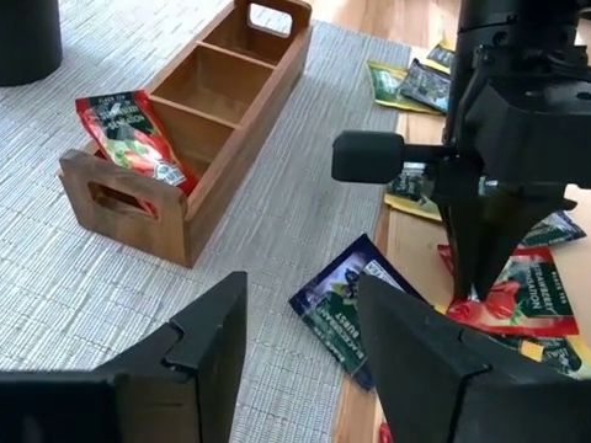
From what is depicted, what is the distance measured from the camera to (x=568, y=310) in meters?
0.272

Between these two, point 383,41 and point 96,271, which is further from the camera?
point 383,41

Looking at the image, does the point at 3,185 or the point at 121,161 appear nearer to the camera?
the point at 121,161

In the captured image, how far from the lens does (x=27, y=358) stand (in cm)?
19.8

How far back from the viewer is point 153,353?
62 mm

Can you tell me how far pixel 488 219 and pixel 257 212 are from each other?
14.5cm

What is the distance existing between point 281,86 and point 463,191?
0.170 m

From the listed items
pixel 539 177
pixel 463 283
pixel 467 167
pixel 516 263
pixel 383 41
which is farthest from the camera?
pixel 383 41

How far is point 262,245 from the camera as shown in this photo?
266 mm

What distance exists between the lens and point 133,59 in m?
0.366

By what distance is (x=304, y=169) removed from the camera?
31.6 cm

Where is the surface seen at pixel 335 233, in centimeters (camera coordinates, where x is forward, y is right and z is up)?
(28.3, 2.8, -0.8)

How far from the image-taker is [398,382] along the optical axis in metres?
0.082

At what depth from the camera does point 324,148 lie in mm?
335

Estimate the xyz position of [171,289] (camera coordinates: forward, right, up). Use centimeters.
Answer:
(23.5, -7.4, -4.1)

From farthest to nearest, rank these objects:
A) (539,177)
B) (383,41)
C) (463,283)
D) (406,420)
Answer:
(383,41) > (463,283) > (539,177) > (406,420)

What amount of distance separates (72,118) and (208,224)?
0.160 metres

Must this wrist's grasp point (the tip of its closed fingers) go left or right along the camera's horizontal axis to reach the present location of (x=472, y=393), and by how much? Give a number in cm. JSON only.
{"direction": "right", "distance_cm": 2.1}

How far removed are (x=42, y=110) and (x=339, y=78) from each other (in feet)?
0.881

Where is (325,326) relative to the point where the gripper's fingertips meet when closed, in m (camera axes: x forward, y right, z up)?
(0.126, 0.013, -0.042)

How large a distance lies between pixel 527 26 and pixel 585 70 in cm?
3.0

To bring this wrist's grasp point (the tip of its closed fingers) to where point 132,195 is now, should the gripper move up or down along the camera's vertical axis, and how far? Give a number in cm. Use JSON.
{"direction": "up", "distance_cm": 3.4}

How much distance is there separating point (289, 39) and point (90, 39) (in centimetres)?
19.3

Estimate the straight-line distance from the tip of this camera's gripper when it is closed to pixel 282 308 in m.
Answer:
0.136

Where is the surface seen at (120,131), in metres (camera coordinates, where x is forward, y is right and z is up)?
(0.226, -0.102, 0.053)

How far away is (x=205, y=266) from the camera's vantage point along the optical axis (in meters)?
0.249
